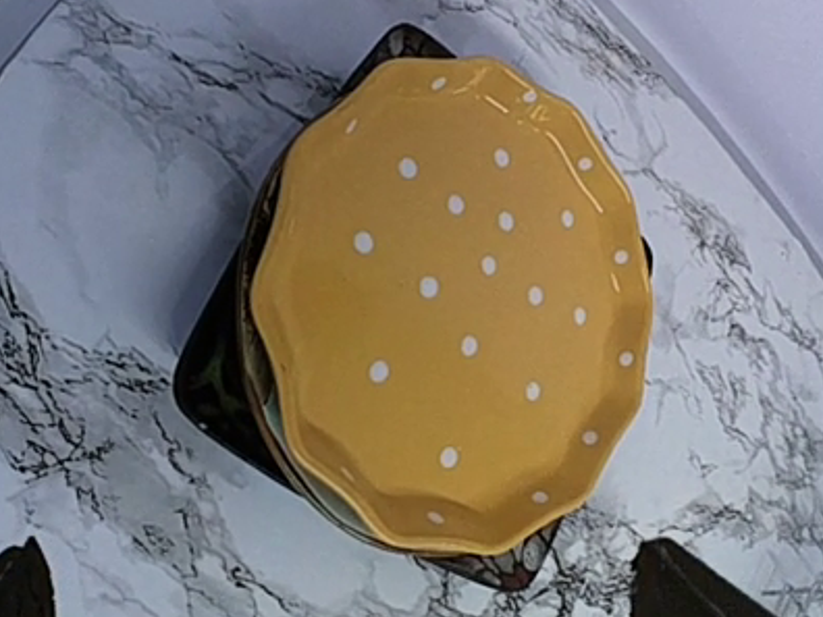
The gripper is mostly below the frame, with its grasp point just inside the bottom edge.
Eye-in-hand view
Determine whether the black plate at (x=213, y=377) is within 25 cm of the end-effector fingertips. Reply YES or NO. YES
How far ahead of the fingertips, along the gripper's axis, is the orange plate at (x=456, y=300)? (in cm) Around 17.2 cm to go.
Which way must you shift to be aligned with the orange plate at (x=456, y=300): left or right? My answer: right.
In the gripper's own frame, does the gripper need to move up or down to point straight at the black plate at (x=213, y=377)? For pointing at the black plate at (x=213, y=377), the required vertical shift in the gripper's frame is down.
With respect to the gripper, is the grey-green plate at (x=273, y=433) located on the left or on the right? The answer is left.
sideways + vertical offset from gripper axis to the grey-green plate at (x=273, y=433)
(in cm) Move 2.2 cm to the left and 6.9 cm down.
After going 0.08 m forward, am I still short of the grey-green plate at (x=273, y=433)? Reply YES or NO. YES
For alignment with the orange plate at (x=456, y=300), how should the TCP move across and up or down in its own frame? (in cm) Aligning the claw with the orange plate at (x=456, y=300) in gripper coordinates takes 4.6 cm to the right and 4.9 cm down.
